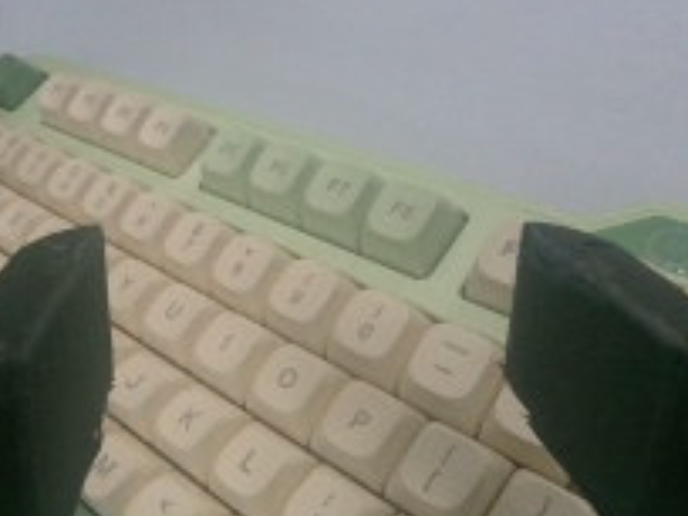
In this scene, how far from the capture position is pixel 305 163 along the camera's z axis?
186 millimetres

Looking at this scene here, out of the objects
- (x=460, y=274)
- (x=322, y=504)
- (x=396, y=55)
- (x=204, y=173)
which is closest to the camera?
(x=322, y=504)

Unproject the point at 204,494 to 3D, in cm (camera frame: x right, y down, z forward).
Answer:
(-2.9, 4.9, 14.8)

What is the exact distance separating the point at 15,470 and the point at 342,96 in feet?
0.701

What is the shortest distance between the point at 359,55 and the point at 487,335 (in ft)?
0.511

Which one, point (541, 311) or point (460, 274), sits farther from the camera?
point (460, 274)

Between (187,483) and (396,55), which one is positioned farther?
(396,55)

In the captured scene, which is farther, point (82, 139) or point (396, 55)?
point (396, 55)

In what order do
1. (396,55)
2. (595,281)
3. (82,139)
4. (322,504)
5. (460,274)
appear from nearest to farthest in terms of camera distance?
(595,281)
(322,504)
(460,274)
(82,139)
(396,55)

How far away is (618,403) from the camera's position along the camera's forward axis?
3.17 inches

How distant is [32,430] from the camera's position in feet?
0.226

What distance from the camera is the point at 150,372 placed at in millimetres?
167

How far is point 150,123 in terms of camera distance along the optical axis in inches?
8.52

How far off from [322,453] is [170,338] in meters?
0.048

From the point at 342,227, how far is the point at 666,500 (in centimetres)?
10.9

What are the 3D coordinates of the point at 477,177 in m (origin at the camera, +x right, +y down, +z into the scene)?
(0.039, -0.024, 0.224)

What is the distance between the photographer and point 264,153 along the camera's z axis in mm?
193

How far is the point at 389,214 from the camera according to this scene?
16.9cm

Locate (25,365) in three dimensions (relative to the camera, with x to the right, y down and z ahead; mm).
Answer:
(-31, 10, 67)

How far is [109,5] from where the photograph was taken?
35.7 centimetres

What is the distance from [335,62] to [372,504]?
0.609ft

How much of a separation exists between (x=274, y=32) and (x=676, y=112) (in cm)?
15.6

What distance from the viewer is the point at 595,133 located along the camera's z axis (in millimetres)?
224
